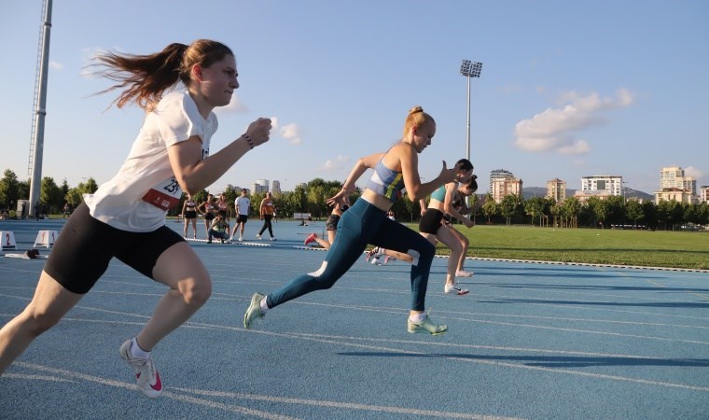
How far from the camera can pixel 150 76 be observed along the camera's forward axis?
2611 mm

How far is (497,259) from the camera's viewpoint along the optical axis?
1286 centimetres

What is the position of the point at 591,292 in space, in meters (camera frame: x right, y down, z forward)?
(3.78, 1.31, 7.53)

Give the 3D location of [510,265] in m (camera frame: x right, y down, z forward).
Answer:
(3.81, 1.35, 11.52)

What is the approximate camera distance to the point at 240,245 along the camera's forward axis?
1593cm

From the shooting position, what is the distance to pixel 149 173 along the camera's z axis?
90.3 inches

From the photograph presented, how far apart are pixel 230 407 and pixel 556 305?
4.96 metres

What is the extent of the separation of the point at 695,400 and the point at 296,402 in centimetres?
251

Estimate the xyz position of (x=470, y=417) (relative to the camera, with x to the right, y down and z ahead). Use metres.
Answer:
(0.65, 1.16, 2.65)

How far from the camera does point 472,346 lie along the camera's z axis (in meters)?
4.17

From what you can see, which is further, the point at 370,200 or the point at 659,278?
the point at 659,278

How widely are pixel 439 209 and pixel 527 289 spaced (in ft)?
7.09

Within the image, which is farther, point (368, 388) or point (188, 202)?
point (188, 202)

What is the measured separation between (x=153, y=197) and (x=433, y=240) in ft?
18.5

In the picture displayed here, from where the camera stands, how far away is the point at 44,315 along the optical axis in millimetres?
2193

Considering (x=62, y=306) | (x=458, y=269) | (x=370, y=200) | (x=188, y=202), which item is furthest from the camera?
(x=188, y=202)

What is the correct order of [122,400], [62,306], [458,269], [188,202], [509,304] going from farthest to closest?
[188,202]
[458,269]
[509,304]
[122,400]
[62,306]

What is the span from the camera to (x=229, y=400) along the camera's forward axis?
280 centimetres

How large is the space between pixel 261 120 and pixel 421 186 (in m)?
1.84

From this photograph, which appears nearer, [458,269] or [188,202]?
[458,269]

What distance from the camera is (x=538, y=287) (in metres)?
8.05

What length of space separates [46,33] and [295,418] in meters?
40.1

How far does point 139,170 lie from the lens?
2301 millimetres
